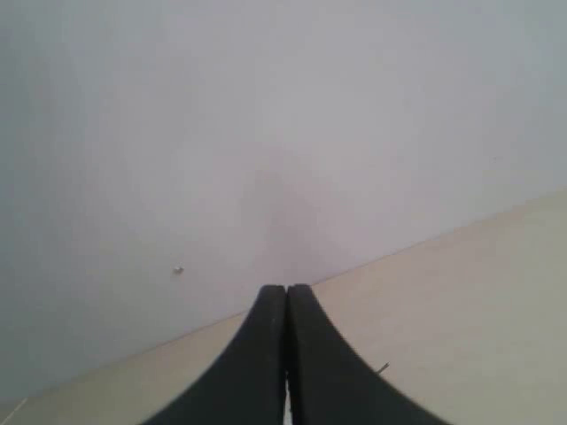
Looking at this photo, what's the depth of the point at [517, 117]? 0.612 m
What's the z-distance of the point at [418, 253] from the camera? 0.656 m
Could you figure out which of the point at [271, 116] and the point at [433, 335] is farther away? the point at [271, 116]
Determine the distance from the point at [355, 128] to the point at [150, 216]. 0.361 m
How far off is the point at [150, 216] from whoever took this picture? 0.722 m
